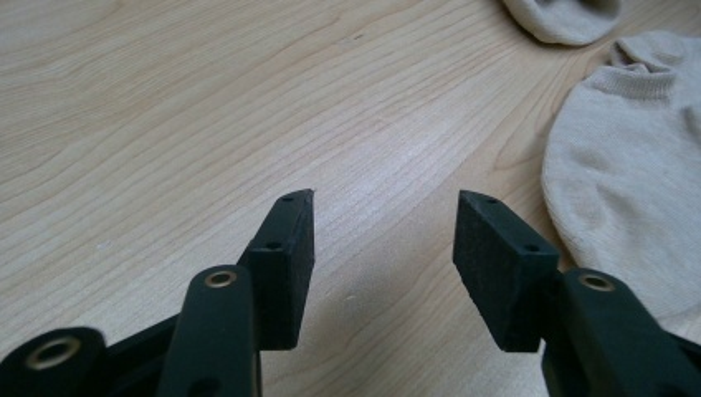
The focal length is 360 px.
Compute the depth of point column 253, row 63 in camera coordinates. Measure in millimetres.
Its depth is about 189 mm.
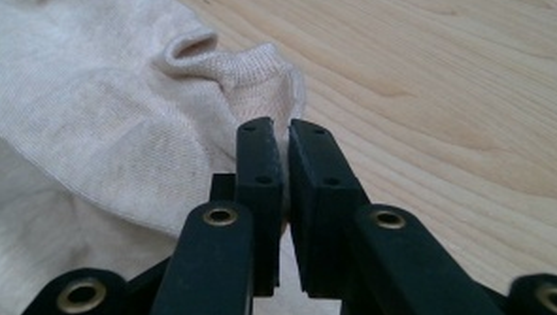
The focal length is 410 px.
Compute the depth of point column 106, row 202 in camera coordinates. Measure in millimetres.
Its depth is about 100 mm.
